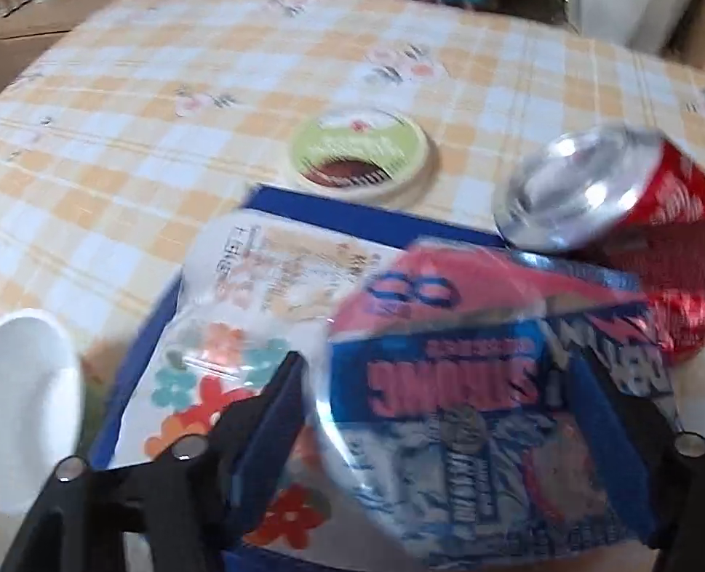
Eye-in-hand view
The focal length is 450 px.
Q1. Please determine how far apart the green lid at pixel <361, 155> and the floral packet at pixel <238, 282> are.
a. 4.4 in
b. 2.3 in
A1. a

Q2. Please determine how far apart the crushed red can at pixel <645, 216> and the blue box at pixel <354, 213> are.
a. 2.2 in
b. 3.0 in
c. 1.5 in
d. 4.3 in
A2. d

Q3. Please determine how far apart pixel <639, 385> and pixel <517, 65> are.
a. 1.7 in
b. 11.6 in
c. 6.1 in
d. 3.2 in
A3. b

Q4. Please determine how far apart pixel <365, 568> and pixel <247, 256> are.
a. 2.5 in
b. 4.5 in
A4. b

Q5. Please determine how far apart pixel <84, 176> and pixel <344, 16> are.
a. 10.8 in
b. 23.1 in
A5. a

